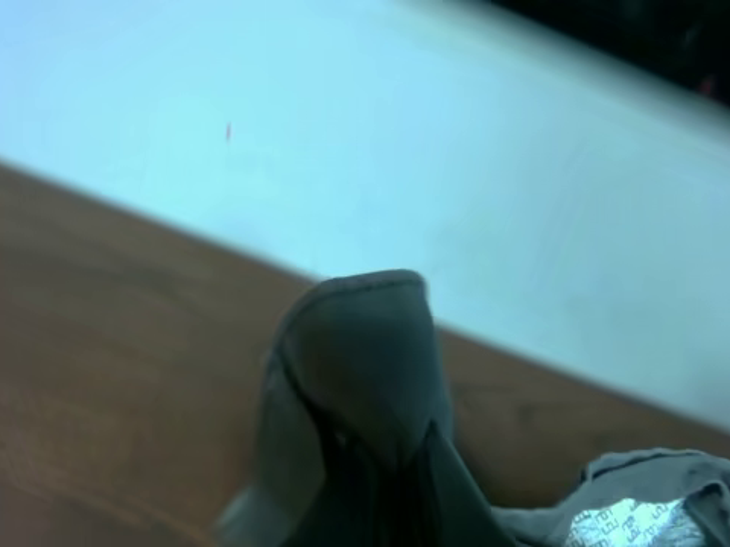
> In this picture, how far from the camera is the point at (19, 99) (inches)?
23.9 inches.
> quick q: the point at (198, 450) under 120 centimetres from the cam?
Yes.
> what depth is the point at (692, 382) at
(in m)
Somewhere near 0.674 metres.
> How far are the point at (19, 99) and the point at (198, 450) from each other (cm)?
The distance is about 46.8 centimetres.
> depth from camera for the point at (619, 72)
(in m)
I'd estimate 0.453 metres.
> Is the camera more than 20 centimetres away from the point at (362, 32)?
Yes.
